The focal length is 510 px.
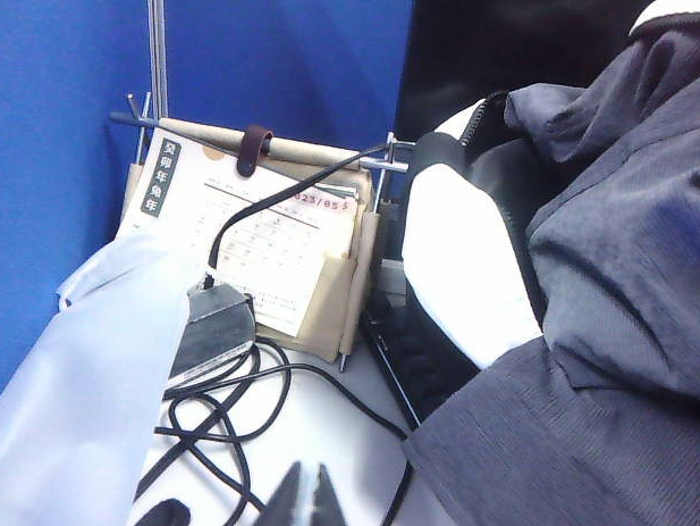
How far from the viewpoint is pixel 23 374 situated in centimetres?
29.5

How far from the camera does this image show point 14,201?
0.983 ft

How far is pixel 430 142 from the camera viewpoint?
0.34m

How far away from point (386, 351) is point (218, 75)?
1.208ft

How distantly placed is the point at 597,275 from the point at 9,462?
0.30 metres

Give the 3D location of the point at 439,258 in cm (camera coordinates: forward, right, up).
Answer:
(28.4, 5.0, 0.3)

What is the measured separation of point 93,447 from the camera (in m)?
0.27

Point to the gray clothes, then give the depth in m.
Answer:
(622, 252), 0.209 m

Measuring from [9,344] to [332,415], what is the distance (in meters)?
0.20

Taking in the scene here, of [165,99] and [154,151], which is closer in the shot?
[154,151]

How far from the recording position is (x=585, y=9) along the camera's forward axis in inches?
15.96

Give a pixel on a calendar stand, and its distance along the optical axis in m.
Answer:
[260,247], 0.396 m

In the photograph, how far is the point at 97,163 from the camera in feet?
1.35

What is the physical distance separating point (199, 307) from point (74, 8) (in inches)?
8.67

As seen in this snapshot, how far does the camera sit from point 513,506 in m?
0.24

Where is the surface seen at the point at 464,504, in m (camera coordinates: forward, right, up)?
(0.246, 0.055, -0.115)

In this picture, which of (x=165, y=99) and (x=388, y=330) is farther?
(x=165, y=99)

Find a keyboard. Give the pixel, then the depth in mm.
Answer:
[412, 355], 354 mm

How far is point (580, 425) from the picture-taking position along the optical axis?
232 mm

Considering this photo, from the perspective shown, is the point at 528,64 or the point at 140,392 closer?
the point at 140,392
